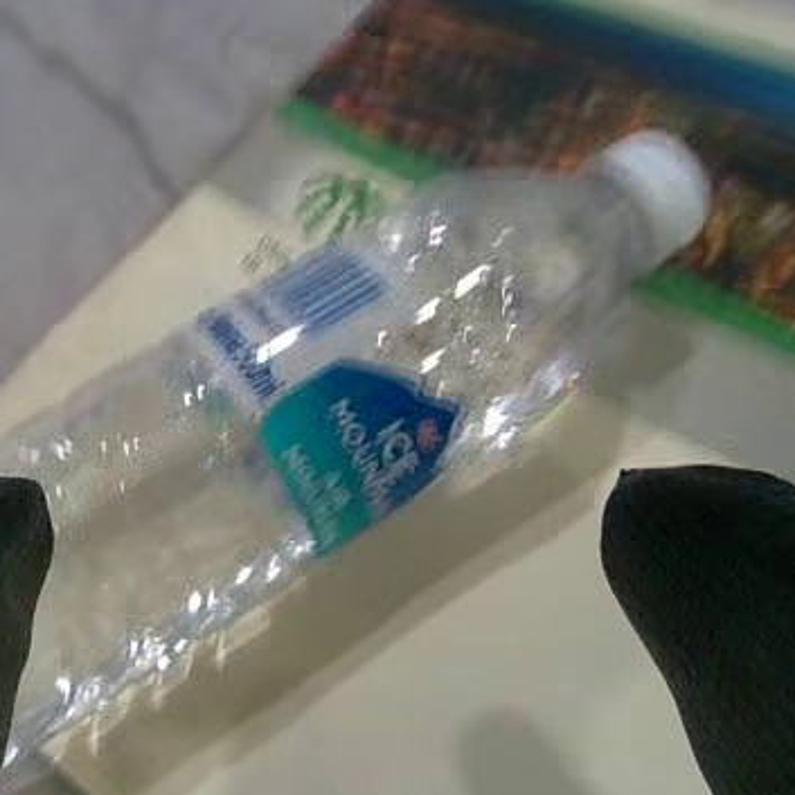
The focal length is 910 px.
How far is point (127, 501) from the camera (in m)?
0.17
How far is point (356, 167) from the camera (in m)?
0.25
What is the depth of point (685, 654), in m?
0.09
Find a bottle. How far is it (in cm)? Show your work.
Position in the image: (397, 359)
Edges: (241, 295), (383, 516)
Size in pixels = √((383 − 241)² + (516 − 295)²) = 263 px
Real size ≈ 5.1 cm
Distance from the camera = focal length × real size ÷ size in pixels = 910 × 5.1 ÷ 263 = 17.6 cm
